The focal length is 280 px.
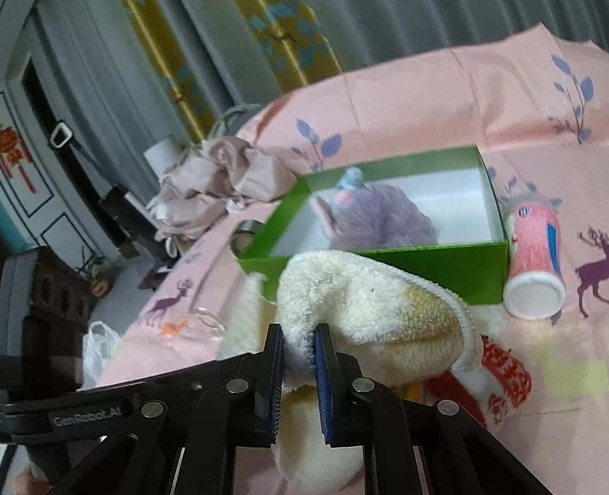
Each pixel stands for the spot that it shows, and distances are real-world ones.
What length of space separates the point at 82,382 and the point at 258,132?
1.993 feet

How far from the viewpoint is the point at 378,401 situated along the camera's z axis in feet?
0.227

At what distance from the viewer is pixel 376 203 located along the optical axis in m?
0.276

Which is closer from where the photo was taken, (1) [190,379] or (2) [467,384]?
(1) [190,379]

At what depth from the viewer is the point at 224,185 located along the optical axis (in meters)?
0.616

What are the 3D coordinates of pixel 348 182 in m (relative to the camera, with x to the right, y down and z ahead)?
(0.057, -0.083, 0.349)

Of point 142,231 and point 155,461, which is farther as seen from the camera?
point 142,231

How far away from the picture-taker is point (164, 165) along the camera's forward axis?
1060mm

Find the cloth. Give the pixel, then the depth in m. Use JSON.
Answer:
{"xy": [372, 308], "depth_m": 0.119}

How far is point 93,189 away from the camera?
1853 millimetres

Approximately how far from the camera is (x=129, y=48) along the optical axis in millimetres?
902

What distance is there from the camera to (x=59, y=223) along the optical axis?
5.340 ft

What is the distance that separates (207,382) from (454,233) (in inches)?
11.68

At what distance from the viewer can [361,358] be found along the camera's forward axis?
114 mm

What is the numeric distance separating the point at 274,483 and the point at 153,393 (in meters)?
0.137

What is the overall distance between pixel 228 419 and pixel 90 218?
2.643 m

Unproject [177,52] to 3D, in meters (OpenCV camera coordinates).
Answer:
(-0.531, -0.842, 0.887)

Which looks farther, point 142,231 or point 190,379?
point 142,231
